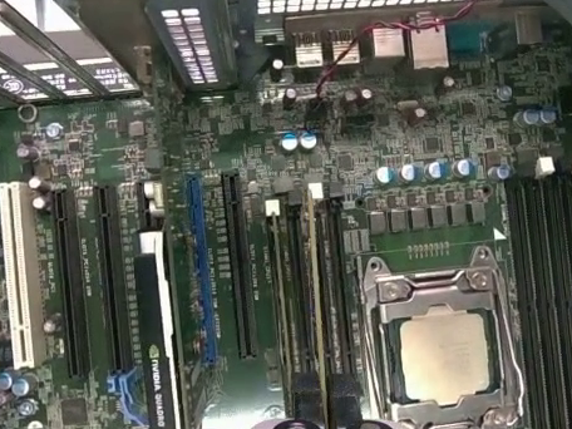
Prompt: quick q: the silver processor near (440, 356) under 48 cm from the cam?
Response: yes

Prompt: Is the motherboard near (119, 149) nearer than 10 cm to the camera or not?
Response: no

Prompt: How far from the camera would you say pixel (143, 127) is?
Response: That's 24.4 cm.

Prompt: which is deeper pixel (410, 3) or pixel (467, 68)
Response: pixel (467, 68)

